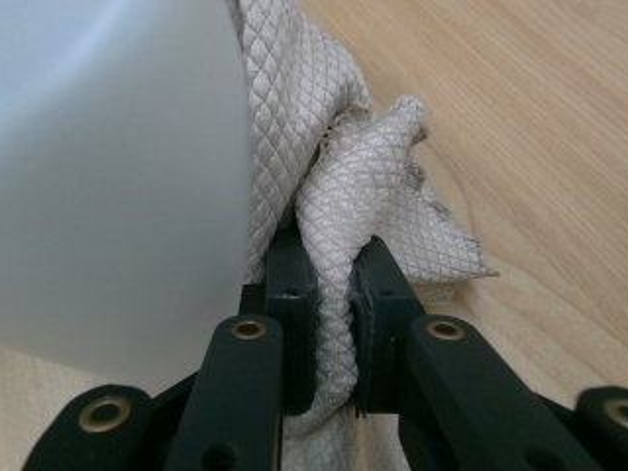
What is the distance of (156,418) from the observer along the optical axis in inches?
2.27

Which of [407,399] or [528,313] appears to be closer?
[407,399]

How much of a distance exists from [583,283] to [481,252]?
4.2 centimetres

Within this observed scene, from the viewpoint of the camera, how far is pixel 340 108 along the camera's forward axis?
0.097 meters

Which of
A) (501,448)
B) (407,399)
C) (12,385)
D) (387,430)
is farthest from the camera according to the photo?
(12,385)

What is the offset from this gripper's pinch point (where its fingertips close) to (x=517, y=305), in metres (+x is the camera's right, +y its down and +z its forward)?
(0.066, 0.017, 0.033)

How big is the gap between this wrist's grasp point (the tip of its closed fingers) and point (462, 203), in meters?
0.078

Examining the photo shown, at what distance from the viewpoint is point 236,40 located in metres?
0.072

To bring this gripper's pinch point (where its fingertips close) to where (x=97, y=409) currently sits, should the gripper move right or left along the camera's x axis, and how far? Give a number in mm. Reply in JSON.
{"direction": "left", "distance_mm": 30}

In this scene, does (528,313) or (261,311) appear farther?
(528,313)

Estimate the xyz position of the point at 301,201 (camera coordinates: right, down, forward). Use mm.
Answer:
(-3, -7, 93)

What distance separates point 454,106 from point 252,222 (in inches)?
5.26

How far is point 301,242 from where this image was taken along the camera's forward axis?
9.3 centimetres

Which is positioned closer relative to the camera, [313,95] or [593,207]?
[313,95]

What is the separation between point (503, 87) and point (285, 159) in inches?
5.61

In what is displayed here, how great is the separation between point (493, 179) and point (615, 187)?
0.135 ft

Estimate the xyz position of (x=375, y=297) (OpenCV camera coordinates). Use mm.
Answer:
(11, 11, 75)

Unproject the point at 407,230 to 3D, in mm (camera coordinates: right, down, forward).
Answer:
(24, -1, 114)

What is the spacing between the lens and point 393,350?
0.249 feet

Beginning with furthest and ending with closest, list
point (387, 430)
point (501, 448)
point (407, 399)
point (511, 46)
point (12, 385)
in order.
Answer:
point (511, 46) > point (12, 385) > point (387, 430) > point (407, 399) > point (501, 448)

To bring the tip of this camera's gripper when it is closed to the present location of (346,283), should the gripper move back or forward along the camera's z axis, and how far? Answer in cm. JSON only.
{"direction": "back", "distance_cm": 2.7}

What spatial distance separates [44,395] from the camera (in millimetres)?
148

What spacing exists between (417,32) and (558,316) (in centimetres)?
14.3

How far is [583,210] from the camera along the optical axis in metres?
0.158

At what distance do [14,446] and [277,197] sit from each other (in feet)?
0.453

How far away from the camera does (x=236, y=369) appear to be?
0.058m

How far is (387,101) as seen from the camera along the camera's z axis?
191mm
